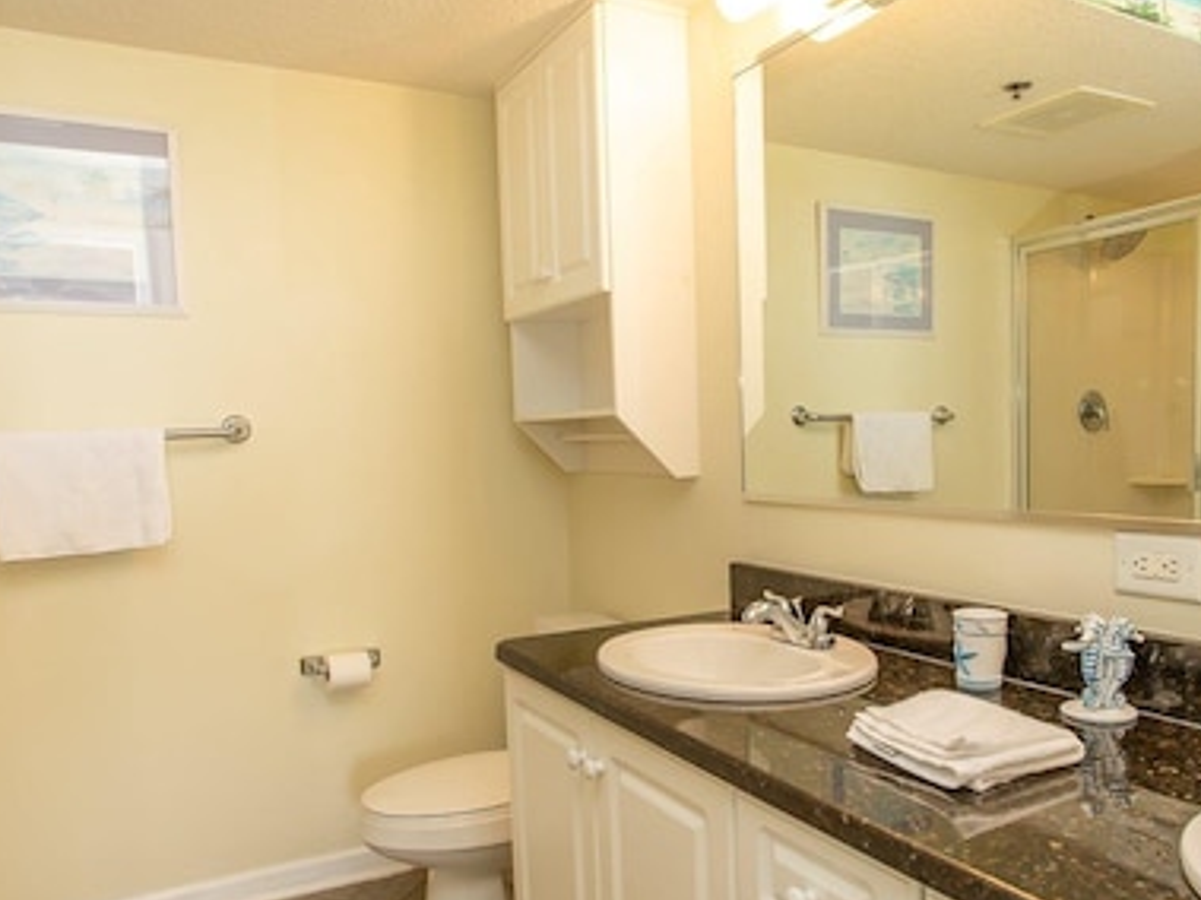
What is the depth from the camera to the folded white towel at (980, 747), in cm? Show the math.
Edges: (860, 710), (1065, 768)
Real size parallel to the image plane ≈ 24.3 cm
Apparent size = √((1065 − 860)² + (768 − 710)²) = 213 px
Focal length ≈ 970 px
Distance = focal length × real size / apparent size = 970 × 24.3 / 213 = 110.7 cm
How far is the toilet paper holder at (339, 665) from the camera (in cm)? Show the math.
Edges: (298, 670), (381, 662)
Real size parallel to the image plane ≈ 22.6 cm
Apparent size = √((381 − 298)² + (670 − 662)²) = 83 px
Distance = focal length × real size / apparent size = 970 × 22.6 / 83 = 264.1 cm
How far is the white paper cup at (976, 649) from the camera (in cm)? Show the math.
Edges: (980, 605), (980, 693)
Real size parallel to the image plane ≈ 13.0 cm
Apparent size = 693 − 605 = 88 px
Distance = focal length × real size / apparent size = 970 × 13.0 / 88 = 143.3 cm
